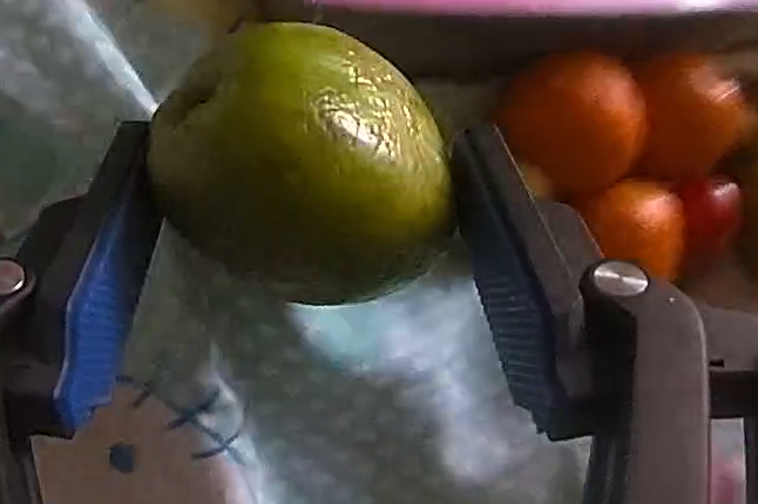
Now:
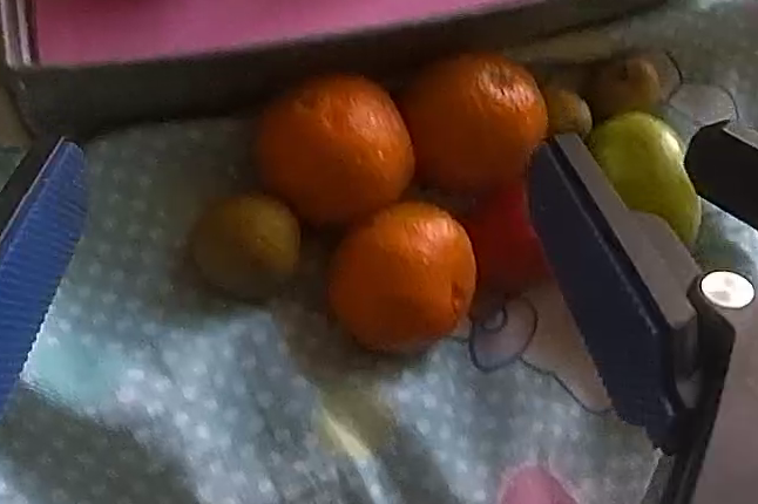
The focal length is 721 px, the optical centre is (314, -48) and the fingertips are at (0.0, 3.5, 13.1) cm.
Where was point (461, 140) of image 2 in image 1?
[675, 130]
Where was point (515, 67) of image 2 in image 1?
[714, 70]
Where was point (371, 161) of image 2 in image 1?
[617, 137]
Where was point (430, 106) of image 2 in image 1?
[654, 94]
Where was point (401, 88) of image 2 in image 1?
[635, 74]
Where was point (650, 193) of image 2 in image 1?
out of view
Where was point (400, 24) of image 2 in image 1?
[619, 16]
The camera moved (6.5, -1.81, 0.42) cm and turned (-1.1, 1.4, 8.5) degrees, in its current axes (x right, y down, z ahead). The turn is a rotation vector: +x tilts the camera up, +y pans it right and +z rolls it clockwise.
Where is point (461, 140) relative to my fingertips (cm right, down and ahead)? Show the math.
In image 1: (675, 130)
Lens distortion: too large to triangulate
Depth ≈ 17.6 cm
Right of the camera ≈ 3.7 cm
Down from the camera ≈ 4.8 cm
From the fingertips = (right, down, depth) − fingertips = (3.7, 4.8, 17.6) − (0.0, 3.5, 13.1) = (3.7, 1.3, 4.5) cm
Would closing now pinch that exact spot? no
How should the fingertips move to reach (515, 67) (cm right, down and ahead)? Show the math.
In image 1: (714, 70)
Lens distortion: too large to triangulate
Depth ≈ 19.1 cm
Right of the camera ≈ 5.5 cm
Down from the camera ≈ 3.2 cm
From the fingertips = (right, down, depth) − fingertips = (5.5, 3.2, 19.1) − (0.0, 3.5, 13.1) = (5.5, -0.3, 6.0) cm
Would closing now pinch that exact spot? no
